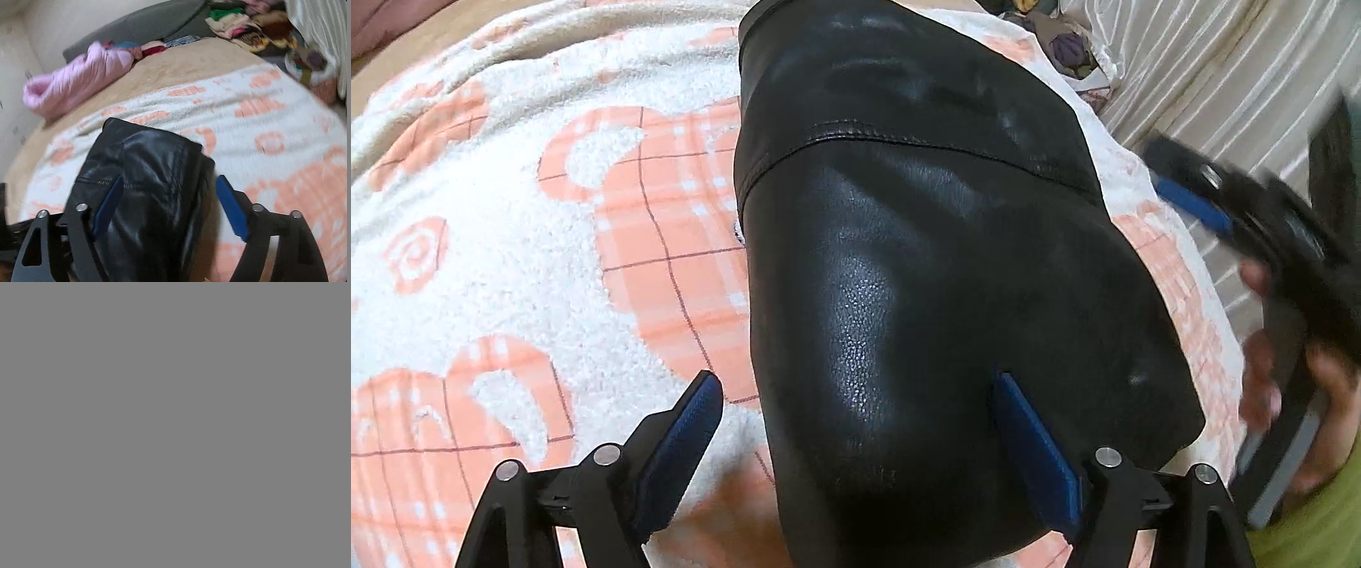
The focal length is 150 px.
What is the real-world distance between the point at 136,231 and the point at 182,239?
1.91 inches

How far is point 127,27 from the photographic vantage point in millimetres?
1434

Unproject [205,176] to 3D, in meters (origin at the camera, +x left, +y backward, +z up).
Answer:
(-0.042, -0.188, -0.047)

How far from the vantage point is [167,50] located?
4.325 ft

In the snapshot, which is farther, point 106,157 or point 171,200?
point 106,157

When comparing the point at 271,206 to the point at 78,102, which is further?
the point at 78,102

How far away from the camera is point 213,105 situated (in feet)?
1.284

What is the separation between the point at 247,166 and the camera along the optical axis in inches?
9.48

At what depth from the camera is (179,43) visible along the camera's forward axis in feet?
4.640

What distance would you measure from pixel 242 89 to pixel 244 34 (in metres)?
1.130

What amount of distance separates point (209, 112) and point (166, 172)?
9.83 inches

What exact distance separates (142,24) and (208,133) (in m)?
1.853

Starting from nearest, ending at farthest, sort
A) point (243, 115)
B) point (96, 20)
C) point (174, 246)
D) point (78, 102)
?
point (174, 246), point (243, 115), point (78, 102), point (96, 20)

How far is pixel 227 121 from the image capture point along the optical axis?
13.21 inches

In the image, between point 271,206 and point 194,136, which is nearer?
point 271,206

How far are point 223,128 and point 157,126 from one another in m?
0.173

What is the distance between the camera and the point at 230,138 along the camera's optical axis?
0.298 meters

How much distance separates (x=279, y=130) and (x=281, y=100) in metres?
0.134

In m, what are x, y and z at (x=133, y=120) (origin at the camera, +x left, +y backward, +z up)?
(0.125, -0.456, 0.063)

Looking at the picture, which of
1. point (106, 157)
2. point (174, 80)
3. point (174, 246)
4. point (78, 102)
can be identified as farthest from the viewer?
point (78, 102)

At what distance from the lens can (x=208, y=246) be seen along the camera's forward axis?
0.167m

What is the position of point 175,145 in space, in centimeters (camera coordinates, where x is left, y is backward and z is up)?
(-0.3, -19.8, -0.6)

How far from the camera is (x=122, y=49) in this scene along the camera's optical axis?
110.7 cm
